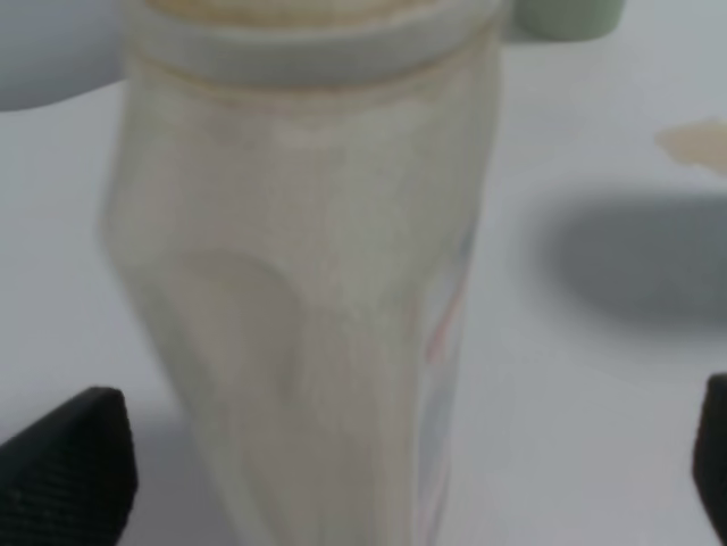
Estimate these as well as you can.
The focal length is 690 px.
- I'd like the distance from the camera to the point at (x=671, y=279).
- 229 millimetres
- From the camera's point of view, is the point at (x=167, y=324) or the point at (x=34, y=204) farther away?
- the point at (x=34, y=204)
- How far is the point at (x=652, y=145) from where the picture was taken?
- 287 millimetres
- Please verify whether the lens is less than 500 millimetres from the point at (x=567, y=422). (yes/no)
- yes
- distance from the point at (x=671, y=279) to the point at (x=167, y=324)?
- 163 millimetres
